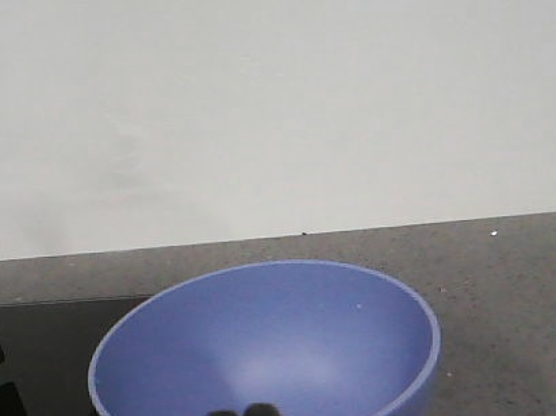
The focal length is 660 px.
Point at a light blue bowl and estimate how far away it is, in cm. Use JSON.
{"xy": [330, 342], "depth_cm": 33.9}
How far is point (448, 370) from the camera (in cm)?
36.2
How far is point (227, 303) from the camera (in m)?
0.344
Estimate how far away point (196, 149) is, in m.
0.554
